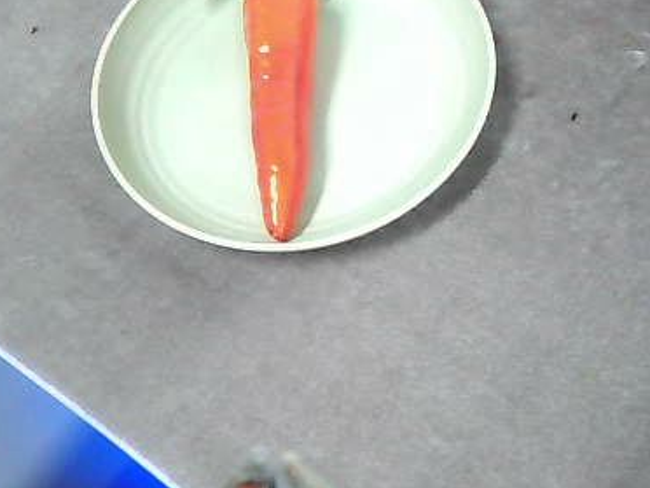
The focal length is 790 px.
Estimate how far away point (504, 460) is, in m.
0.33
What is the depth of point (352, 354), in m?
0.35
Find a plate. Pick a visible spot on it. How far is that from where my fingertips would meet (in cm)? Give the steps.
Where the fingertips would meet: pixel (273, 474), depth ≈ 13.4 cm
Plate: pixel (406, 63), depth ≈ 40.3 cm
Ahead = object depth - fingertip depth = 40.3 - 13.4 = 26.9 cm
Right of the fingertips ≈ 6.7 cm
Down from the fingertips ≈ -15.8 cm
Total distance = √(ahead² + right² + down²) = √(26.9² + 6.7² + (-15.8)²) = 31.9 cm
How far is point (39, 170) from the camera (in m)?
0.41
